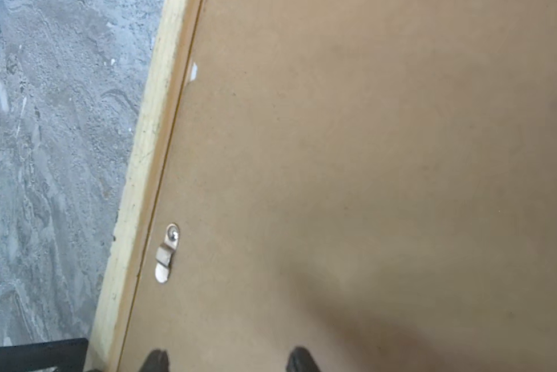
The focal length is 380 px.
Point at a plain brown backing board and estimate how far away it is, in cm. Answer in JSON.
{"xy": [483, 188], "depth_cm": 9.4}
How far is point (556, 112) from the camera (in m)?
0.086
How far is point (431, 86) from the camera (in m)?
0.103
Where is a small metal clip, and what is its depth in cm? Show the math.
Position in the image: (163, 256)
Edge pixels: (157, 281), (173, 224)
Span in pixels = √((173 - 157)² + (281 - 224)²) = 59 px
Physical span ≈ 2.5 cm
Depth = focal length × physical span / span in pixels = 380 × 2.5 / 59 = 16.1 cm
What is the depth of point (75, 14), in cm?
24.7
